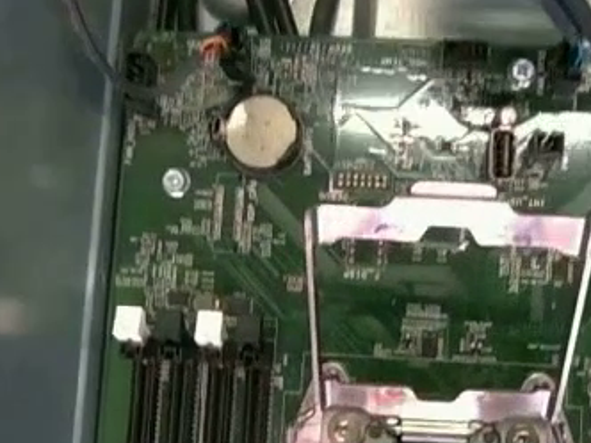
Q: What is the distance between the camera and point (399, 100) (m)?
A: 0.199 m
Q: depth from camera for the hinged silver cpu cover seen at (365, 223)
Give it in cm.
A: 18.9 cm
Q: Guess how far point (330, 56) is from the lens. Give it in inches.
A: 8.1 in
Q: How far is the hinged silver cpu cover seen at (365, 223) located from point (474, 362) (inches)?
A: 1.9 in
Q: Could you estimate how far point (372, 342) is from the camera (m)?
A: 0.188 m
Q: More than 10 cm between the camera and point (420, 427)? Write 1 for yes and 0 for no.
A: 1
